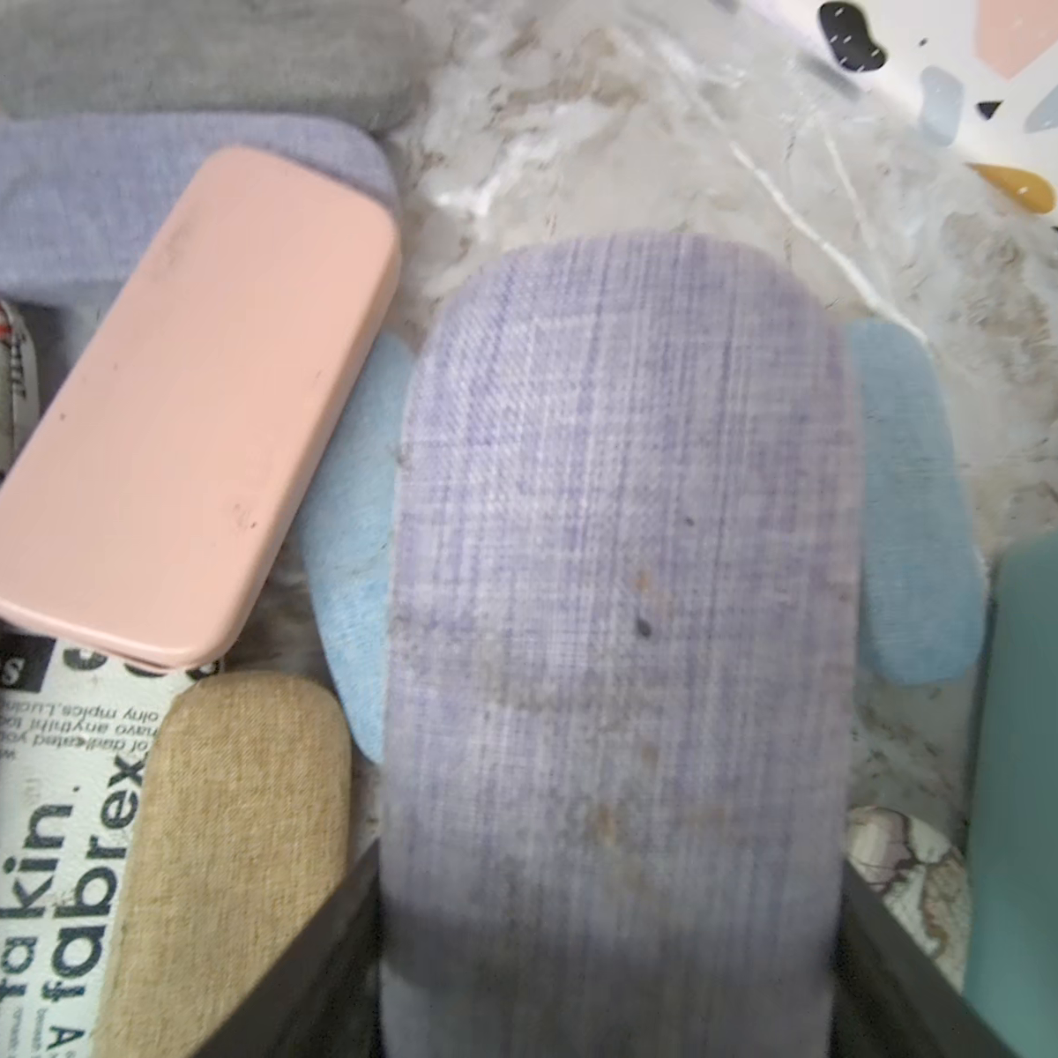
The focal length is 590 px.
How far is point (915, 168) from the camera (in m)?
0.347
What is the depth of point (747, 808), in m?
0.067
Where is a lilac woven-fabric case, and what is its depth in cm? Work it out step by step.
Location: (626, 548)
Edge pixels: (390, 638), (853, 662)
Size in pixels = √((853 - 390)² + (662 - 638)²) = 464 px
Real size ≈ 5.6 cm
Depth = focal length · real size / size in pixels = 590 · 5.6 / 464 = 7.1 cm
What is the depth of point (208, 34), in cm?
23.9
